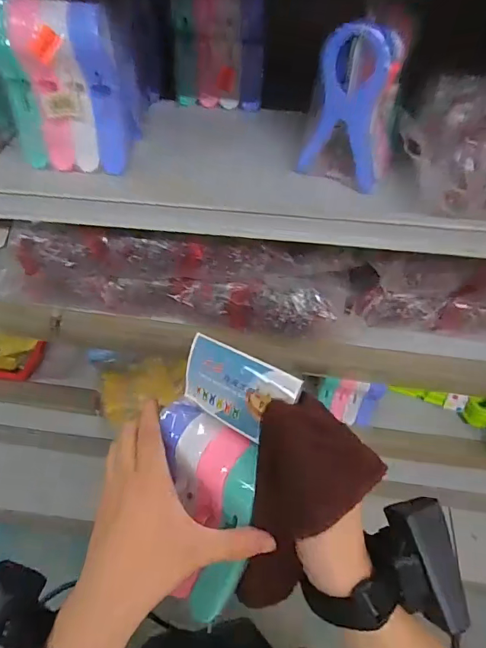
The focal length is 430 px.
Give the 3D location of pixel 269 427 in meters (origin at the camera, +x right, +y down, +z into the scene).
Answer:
(0.016, 0.062, 0.258)

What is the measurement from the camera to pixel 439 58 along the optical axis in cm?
50.6

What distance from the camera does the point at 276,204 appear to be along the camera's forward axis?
0.481 metres

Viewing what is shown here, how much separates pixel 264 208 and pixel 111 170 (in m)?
0.168

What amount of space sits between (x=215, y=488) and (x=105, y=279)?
0.358 m

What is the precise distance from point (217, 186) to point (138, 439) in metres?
0.293

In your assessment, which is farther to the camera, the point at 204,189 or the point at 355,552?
the point at 204,189

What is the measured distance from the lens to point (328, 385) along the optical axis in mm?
741

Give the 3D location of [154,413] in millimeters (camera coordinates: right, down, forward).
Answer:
(-66, 67, 322)

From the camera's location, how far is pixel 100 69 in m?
0.357

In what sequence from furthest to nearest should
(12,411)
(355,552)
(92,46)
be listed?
(12,411)
(92,46)
(355,552)

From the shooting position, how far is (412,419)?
100.9 centimetres

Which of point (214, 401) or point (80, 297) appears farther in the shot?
point (80, 297)

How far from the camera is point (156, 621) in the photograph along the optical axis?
0.397 m

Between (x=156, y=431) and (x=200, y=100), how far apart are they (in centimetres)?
38.7

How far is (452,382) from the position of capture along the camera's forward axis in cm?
99.7

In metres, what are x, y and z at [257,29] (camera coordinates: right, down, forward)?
(0.015, -0.310, 0.452)

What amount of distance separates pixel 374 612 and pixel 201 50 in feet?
1.739

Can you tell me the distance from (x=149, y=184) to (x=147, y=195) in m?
0.012

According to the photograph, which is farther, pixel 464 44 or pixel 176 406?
pixel 464 44

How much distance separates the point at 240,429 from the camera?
29.2 centimetres

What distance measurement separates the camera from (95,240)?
0.493 meters

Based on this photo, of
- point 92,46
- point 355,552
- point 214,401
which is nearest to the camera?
point 355,552
